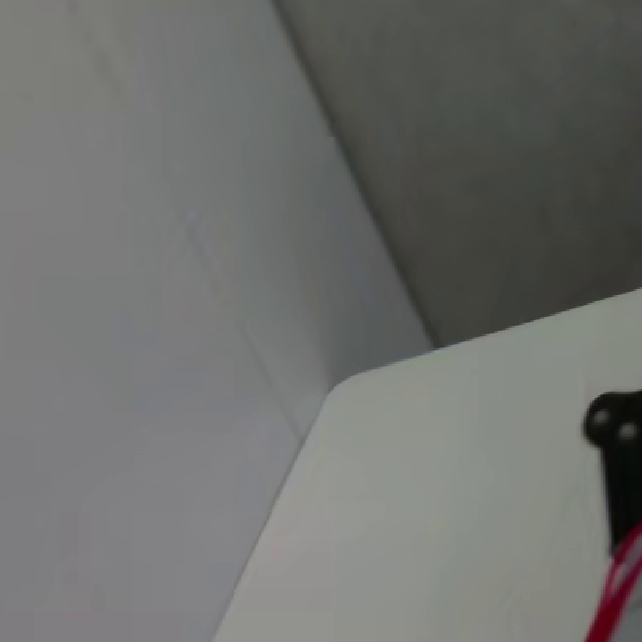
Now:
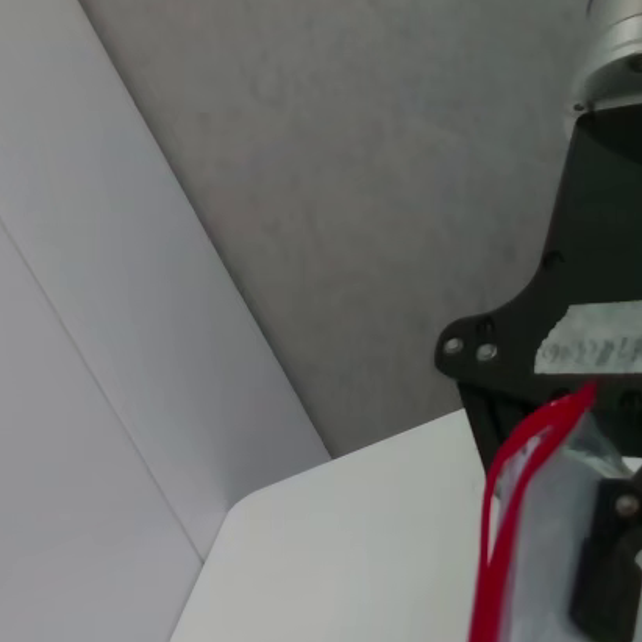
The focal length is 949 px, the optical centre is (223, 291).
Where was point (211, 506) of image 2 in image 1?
[310, 386]
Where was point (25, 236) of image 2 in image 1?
[142, 112]
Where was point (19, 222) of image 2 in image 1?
[136, 97]
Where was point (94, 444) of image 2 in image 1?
[202, 324]
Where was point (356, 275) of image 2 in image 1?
[474, 159]
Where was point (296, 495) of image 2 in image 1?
[396, 384]
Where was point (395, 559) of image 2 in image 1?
[498, 461]
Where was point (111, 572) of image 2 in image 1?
[215, 448]
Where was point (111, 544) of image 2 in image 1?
[215, 422]
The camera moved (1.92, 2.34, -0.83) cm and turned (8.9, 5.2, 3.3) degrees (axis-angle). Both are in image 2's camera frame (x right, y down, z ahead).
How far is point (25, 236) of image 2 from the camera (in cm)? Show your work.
Same point in image 1: (142, 112)
Lens distortion: small
With the camera's turn undone = (142, 112) rotated by (-8.9, -5.2, -3.3) degrees = (50, 268)
Shift in y = 268 - 236 = 32 px
Pixels from centre = 268 - 291 = -23 px
Depth = (focal length × move down - pixels from centre × move ahead) / shift = (949 × 2.34 - (-23) × (-0.83)) / 32 = (2220.66 - 19.09) / 32 = 2201.57 / 32 = 68.8 cm
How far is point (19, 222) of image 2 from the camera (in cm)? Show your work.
Same point in image 1: (136, 97)
Lens distortion: small
With the camera's turn undone = (136, 97) rotated by (-8.9, -5.2, -3.3) degrees = (44, 253)
Shift in y = 253 - 222 = 31 px
Pixels from centre = 253 - 291 = -38 px
Depth = (focal length × move down - pixels from centre × move ahead) / shift = (949 × 2.34 - (-38) × (-0.83)) / 31 = (2220.66 - 31.54) / 31 = 2189.12 / 31 = 70.6 cm
